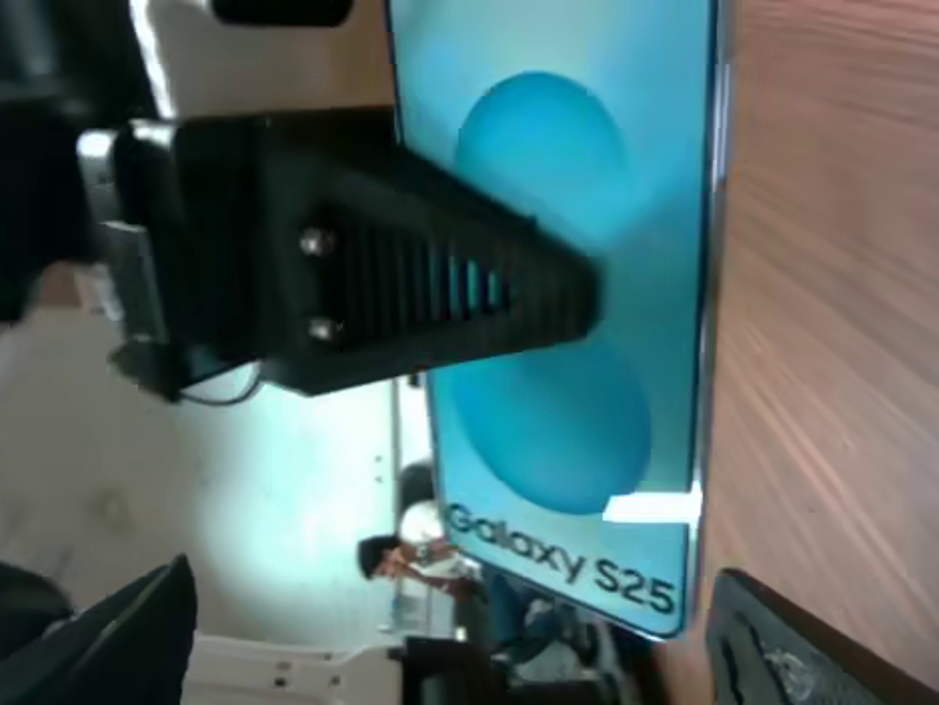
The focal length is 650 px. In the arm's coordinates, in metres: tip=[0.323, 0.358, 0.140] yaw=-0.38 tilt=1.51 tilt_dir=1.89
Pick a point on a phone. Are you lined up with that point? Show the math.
Phone: at (563, 93)
Going straight down, the gripper lands: right of the image
Error right in the image ≈ 0.019 m, after correcting for the viewing angle (in raw pixels, the point is left of the landing spot)
Error up in the image ≈ 0.082 m
Image right, in the arm's axes = (cos(yaw), sin(yaw)) = (cos(-0.38), sin(-0.38)) = (0.929, -0.371)
Image up, in the arm's axes = (-sin(yaw), cos(yaw)) = (0.371, 0.929)
Move = error right · image right + error up · image up = 0.019 · (0.929, -0.371) + 0.082 · (0.371, 0.929) = (0.048, 0.069) m
Target = tip + move = (0.323, 0.358) + (0.048, 0.069) = (0.371, 0.427) m
Length of the move = √(0.048² + 0.069²) = 0.084 m
Lined up (within 0.02 m)? 0.084 ≥ 0.02, so no
